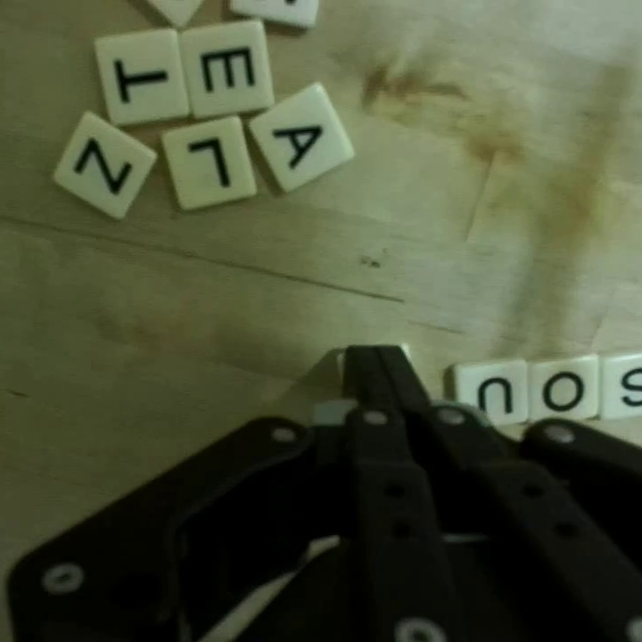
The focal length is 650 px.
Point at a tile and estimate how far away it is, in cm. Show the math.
Pixel: (297, 130)
Endpoints: (282, 101), (322, 175)
Size in the image = √((322 − 282)² + (175 − 101)²) = 84 px
Physical size ≈ 1.9 cm
Depth = focal length × physical size ÷ size in the image = 650 × 1.9 ÷ 84 = 14.7 cm
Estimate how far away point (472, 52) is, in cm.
14.8
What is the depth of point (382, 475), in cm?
10.0
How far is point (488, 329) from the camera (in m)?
0.171
